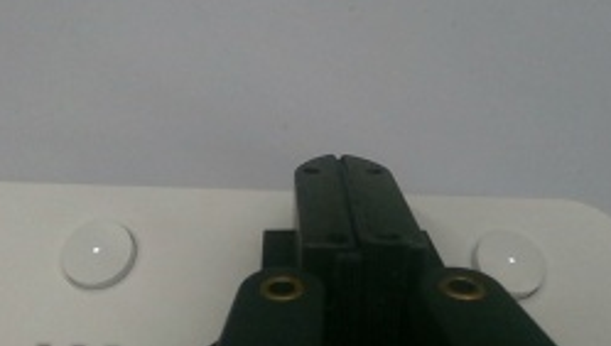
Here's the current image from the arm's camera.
1. distance from camera to the power strip @ x=6, y=280? Tell me briefly.
Looks like 10.4 centimeters.
2. i need the depth for point x=276, y=199
Tell me briefly.
Maybe 11.7 centimeters.
3. How far from the camera would you say point x=62, y=119 is? Tell me briefly.
Depth: 16.3 centimeters.
4. Point x=42, y=79 and the power strip @ x=6, y=280: distance? Tell me briefly.
About 8.9 centimeters.
